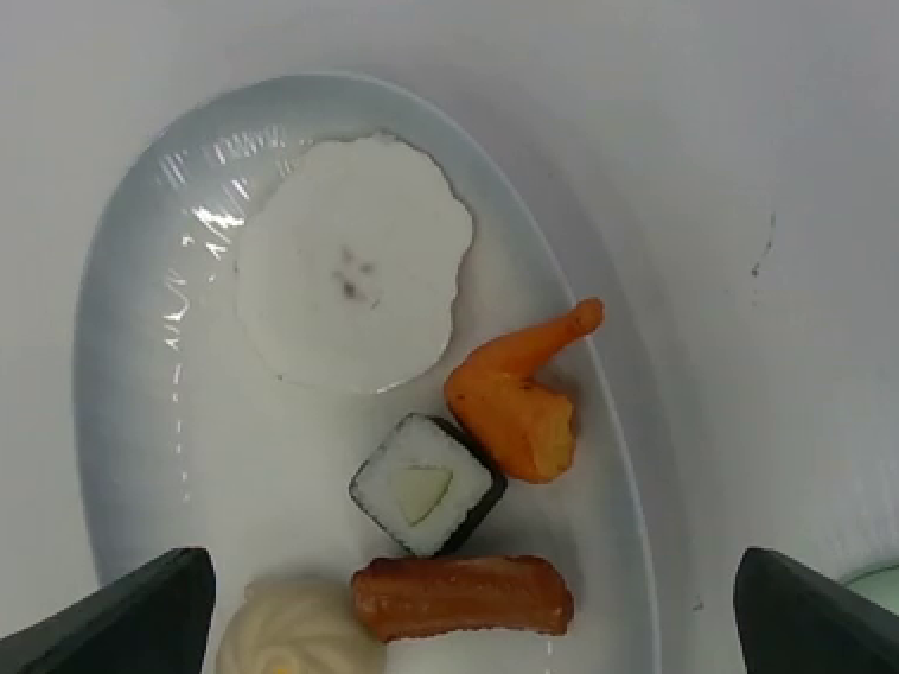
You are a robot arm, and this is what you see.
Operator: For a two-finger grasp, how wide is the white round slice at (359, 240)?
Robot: 84 mm.
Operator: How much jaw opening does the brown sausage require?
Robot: 24 mm.
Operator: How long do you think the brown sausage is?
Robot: 74 mm.
